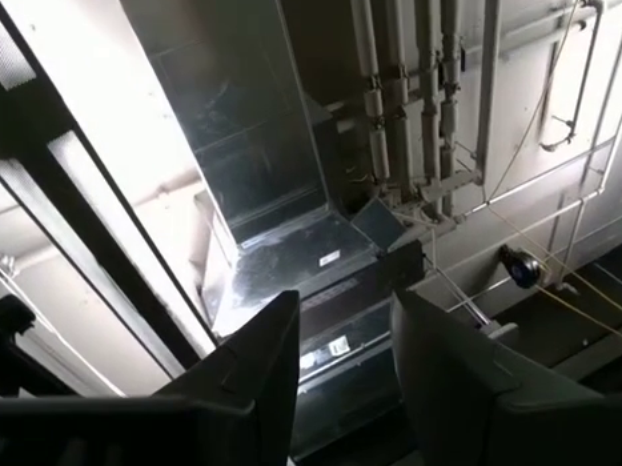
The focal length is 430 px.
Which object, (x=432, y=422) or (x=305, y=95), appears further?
(x=305, y=95)

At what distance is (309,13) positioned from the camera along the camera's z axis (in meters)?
1.637

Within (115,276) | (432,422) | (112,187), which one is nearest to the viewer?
(432,422)

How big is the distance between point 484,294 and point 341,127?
2467 millimetres

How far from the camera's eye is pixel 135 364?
2579mm

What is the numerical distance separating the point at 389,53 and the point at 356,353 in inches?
73.41

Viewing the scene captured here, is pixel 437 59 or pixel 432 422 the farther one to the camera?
pixel 437 59

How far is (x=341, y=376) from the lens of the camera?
301.0 cm

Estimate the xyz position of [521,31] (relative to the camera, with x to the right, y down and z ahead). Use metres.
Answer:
(1.110, -1.065, 2.262)

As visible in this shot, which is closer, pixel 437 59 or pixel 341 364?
pixel 437 59

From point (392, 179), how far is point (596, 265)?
3245 millimetres

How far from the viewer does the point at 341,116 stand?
6.436ft

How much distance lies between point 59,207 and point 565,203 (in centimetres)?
362.7

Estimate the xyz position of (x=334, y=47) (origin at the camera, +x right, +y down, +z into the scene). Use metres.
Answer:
(0.098, -0.758, 1.758)

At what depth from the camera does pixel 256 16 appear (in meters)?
1.194

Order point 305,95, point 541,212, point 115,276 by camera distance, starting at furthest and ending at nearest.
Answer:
point 541,212
point 305,95
point 115,276

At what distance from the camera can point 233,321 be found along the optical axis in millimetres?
2060

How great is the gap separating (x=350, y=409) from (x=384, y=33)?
8.755ft

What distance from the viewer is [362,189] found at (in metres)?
2.103

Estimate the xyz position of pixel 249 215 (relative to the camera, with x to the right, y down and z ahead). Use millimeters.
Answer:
(-224, -66, 1580)

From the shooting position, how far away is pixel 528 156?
2929 mm

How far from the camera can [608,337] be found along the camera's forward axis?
376.1 cm
